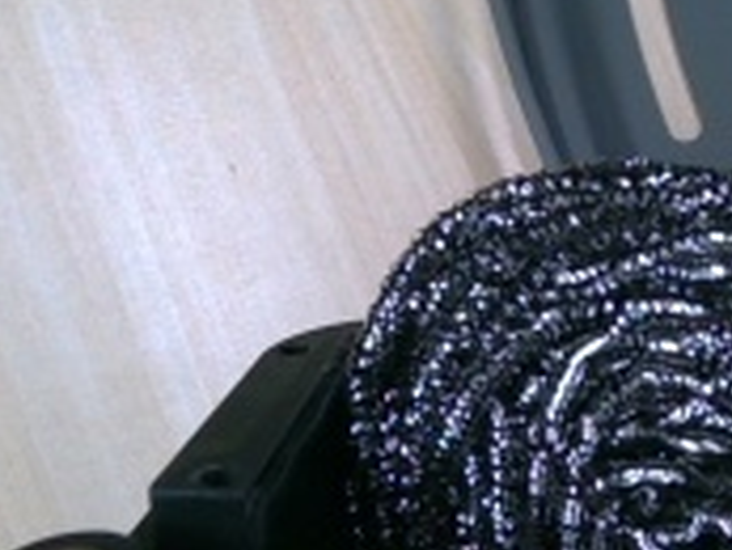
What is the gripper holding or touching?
The black gripper appears to be touching or holding a shiny metallic scrubber.
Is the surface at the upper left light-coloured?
Yes, it's pale.
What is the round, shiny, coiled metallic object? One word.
Scourer
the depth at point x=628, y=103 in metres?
about 0.188 m
